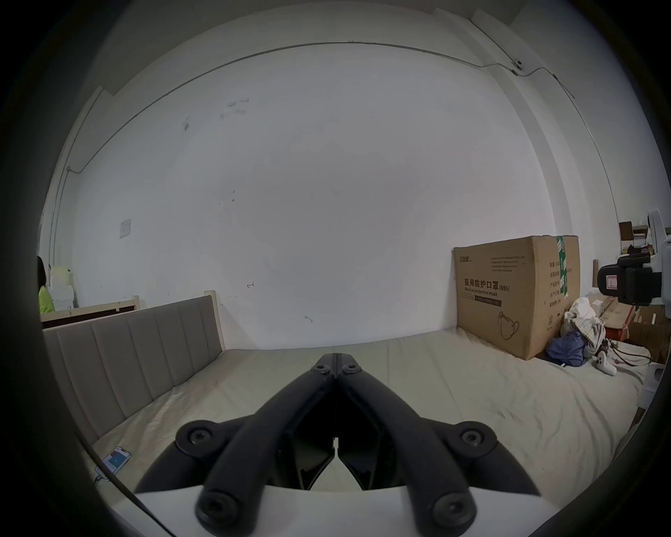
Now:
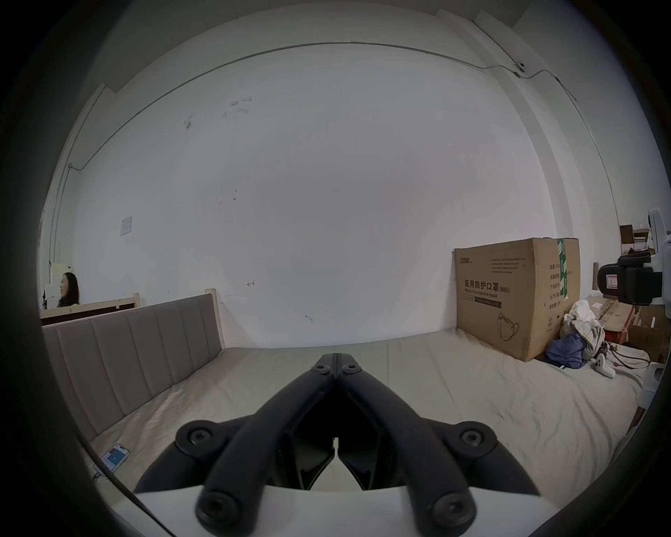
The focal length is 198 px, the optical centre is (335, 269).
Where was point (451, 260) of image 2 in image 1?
[450, 259]
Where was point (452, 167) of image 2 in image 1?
[450, 166]
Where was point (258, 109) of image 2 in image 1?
[256, 110]
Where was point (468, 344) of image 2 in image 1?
[468, 343]
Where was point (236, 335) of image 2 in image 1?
[236, 336]
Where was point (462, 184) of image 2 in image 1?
[461, 183]
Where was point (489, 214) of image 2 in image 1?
[488, 212]
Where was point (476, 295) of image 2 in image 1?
[476, 293]
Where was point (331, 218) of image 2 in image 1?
[330, 218]
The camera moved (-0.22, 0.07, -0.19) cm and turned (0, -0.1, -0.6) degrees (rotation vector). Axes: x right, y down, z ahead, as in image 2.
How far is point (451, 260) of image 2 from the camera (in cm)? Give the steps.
Match in image 1: (450, 259)
Lens distortion: too large to triangulate
Estimated depth ~ 110.9 cm
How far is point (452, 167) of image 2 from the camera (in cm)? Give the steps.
Match in image 1: (450, 166)
Lens distortion: too large to triangulate
Estimated depth ~ 109.7 cm
